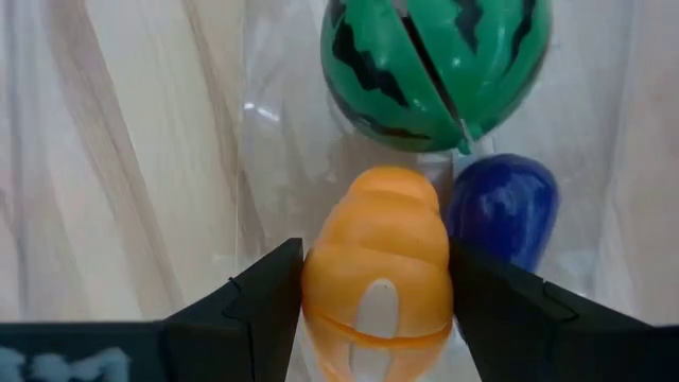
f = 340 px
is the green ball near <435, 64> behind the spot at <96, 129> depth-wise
no
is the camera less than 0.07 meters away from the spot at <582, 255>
no
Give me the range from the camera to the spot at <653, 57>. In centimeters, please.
12.6 centimeters
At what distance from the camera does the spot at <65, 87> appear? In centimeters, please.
14.8 centimeters
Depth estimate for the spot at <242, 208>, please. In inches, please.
5.8 inches
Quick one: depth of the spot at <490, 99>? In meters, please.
0.080 meters
